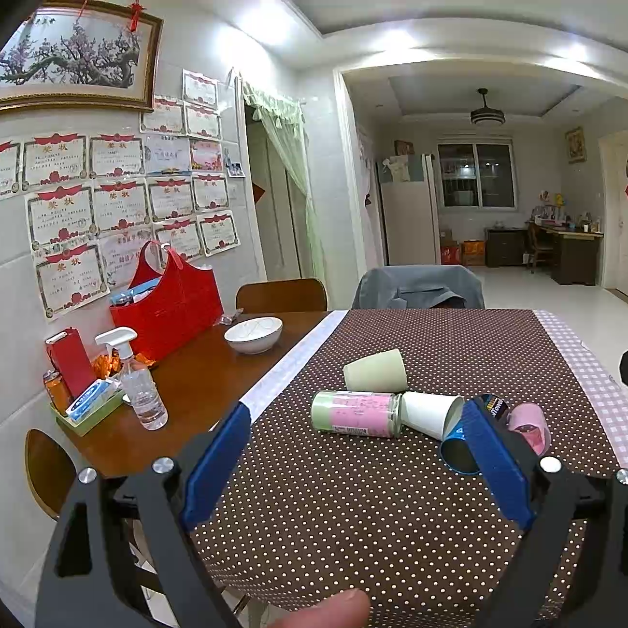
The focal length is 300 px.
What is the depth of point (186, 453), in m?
0.076
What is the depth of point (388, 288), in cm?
117.4
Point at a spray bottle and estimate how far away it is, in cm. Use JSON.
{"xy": [140, 387], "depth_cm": 46.1}
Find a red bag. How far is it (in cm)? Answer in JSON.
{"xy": [171, 309], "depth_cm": 83.8}
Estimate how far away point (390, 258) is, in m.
4.051
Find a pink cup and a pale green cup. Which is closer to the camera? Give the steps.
Pink cup: pixel (529, 428), depth: about 32.4 cm
Pale green cup: pixel (377, 371), depth: about 50.4 cm
Comparison: 32.4 < 50.4
Answer: pink cup
